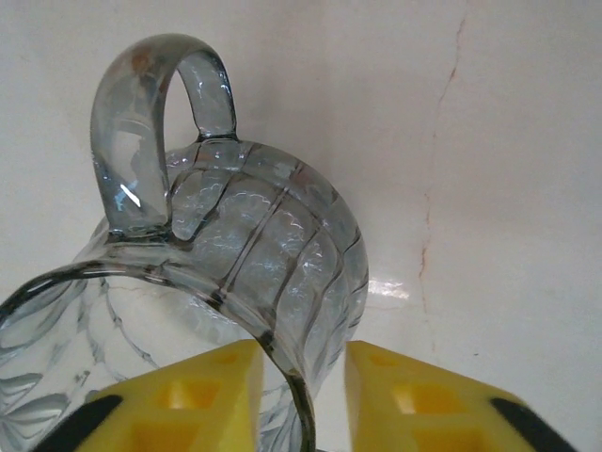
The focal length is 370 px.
[INFO] measured depth of pixel (530, 95) (inches): 5
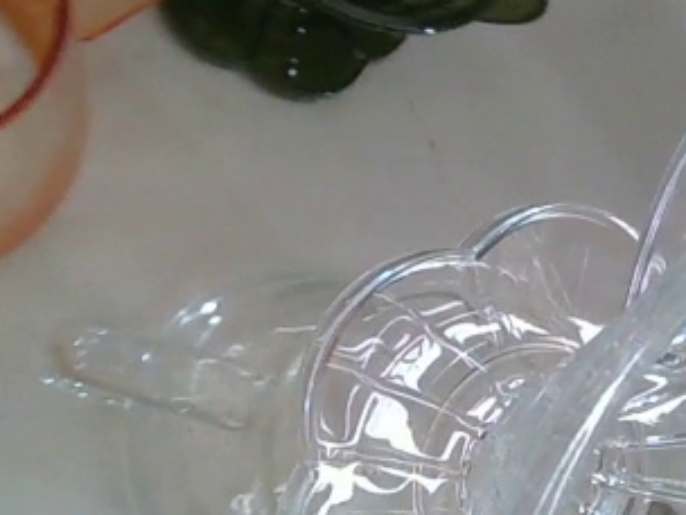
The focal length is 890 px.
[INFO] measured depth of pixel (630, 102) (inches): 15
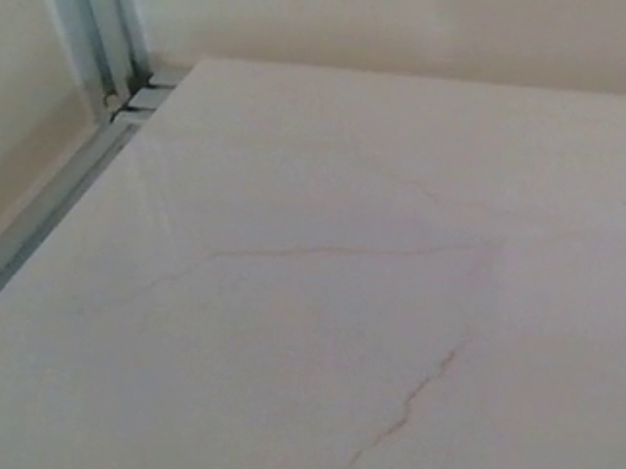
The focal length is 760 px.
[INFO] measured depth of pixel (406, 415) (inches): 11
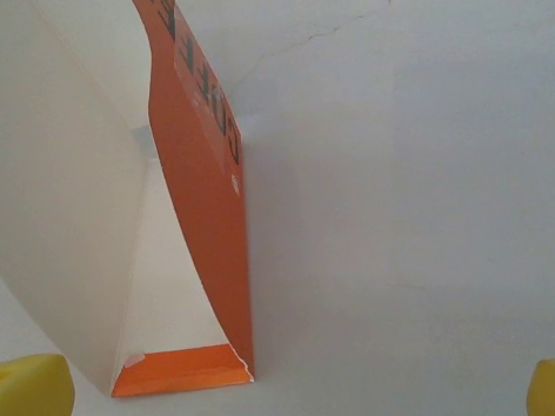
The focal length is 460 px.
[INFO] measured depth of pixel (352, 108) (inches): 10
